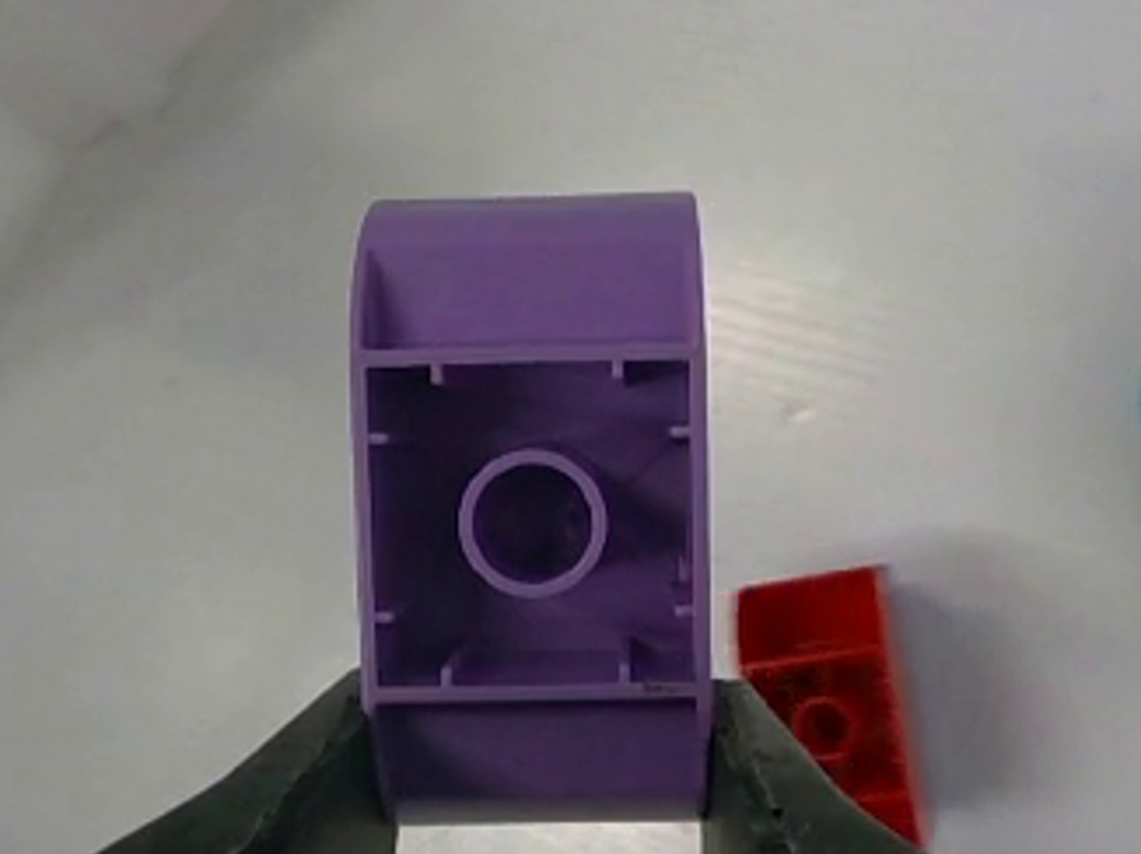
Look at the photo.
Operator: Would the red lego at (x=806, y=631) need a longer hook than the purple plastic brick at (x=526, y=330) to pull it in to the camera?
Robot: Yes.
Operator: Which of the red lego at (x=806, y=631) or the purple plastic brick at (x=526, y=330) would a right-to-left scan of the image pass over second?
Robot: The purple plastic brick.
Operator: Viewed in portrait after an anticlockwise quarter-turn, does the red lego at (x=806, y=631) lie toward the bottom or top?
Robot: Top.
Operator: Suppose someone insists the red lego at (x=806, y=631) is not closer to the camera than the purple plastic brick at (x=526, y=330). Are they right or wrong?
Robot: Right.
